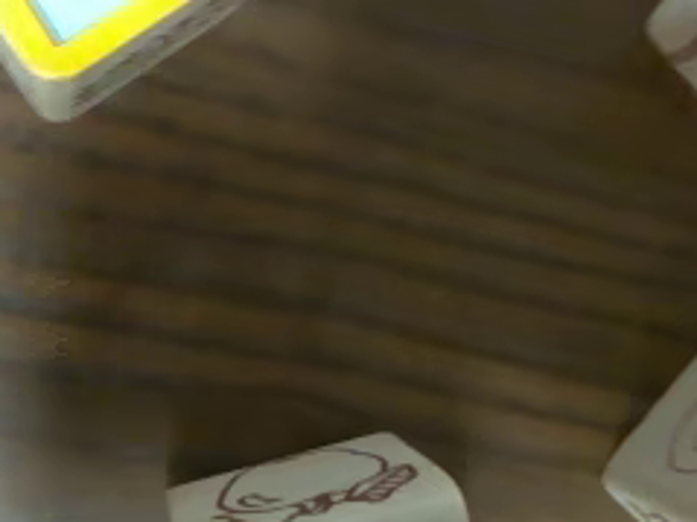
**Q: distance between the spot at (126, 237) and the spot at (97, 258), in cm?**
Approx. 0.5 centimetres

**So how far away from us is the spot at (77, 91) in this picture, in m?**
Approx. 0.101 metres

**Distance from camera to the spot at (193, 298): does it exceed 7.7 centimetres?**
Yes

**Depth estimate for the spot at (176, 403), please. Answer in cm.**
Approx. 12.2 centimetres

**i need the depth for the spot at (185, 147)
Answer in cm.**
Approx. 12.2 centimetres

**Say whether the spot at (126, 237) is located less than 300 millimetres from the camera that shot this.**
Yes

